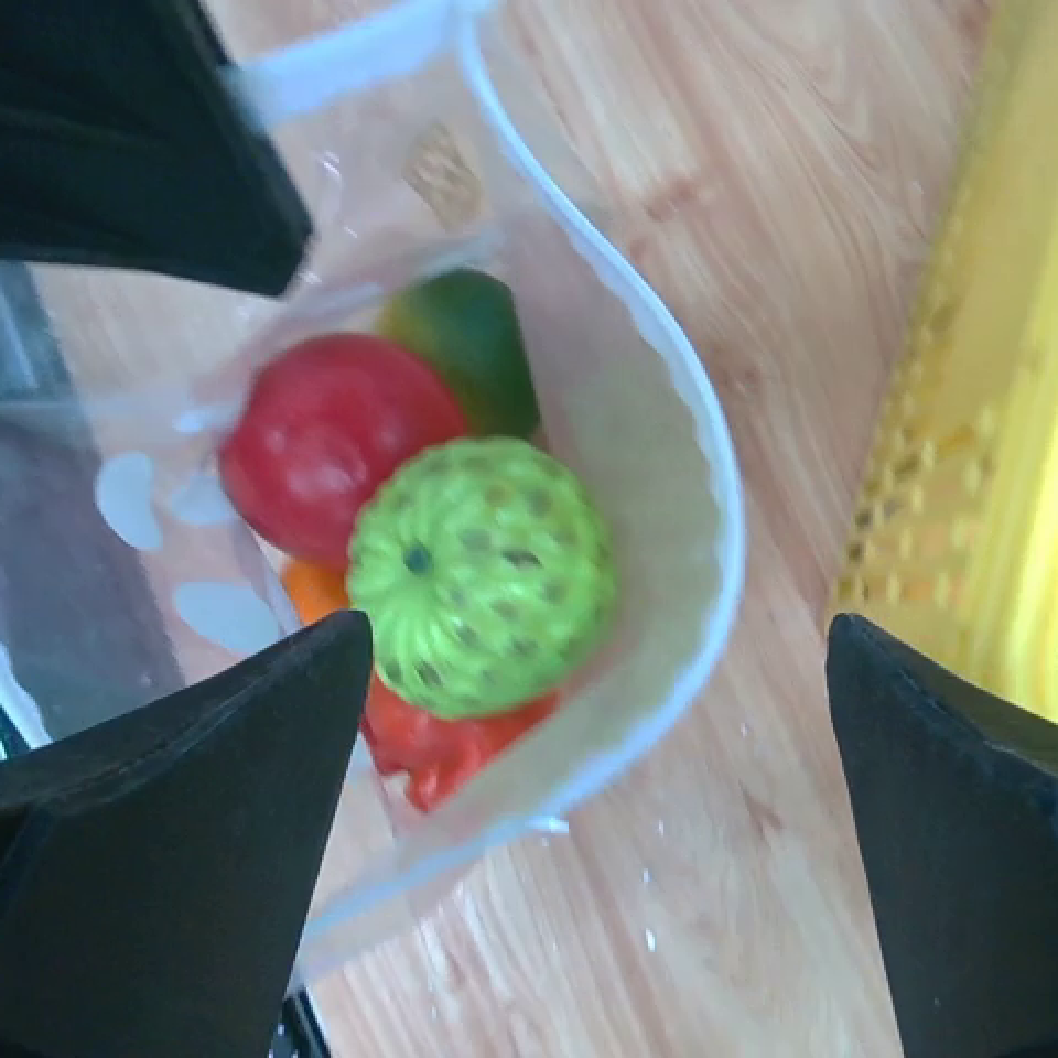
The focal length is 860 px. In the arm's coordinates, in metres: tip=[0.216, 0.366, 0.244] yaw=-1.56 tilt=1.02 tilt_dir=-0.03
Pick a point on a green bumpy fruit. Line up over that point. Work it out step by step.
Green bumpy fruit: pixel (486, 583)
Where the gripper would land: (585, 643)
Offset right in the picture ~ -0.025 m
Offset up in the picture ~ 0.014 m
Picture right, in the arm's axes = (cos(yaw), sin(yaw)) = (cos(-1.56), sin(-1.56)) = (0.011, -1.000)
Picture up, in the arm's axes = (-sin(yaw), cos(yaw)) = (1.000, 0.011)
Move = offset right * picture right + offset up * picture up = -0.025 * (0.011, -1.000) + 0.014 * (1.000, 0.011) = (0.014, 0.025) m
Target = tip + move = (0.216, 0.366) + (0.014, 0.025) = (0.230, 0.391) m
Length of the move = sqrt(0.014**2 + 0.025**2) = 0.029 m
Lined up to begin with (within 0.02 m)? 0.029 >= 0.02, so no
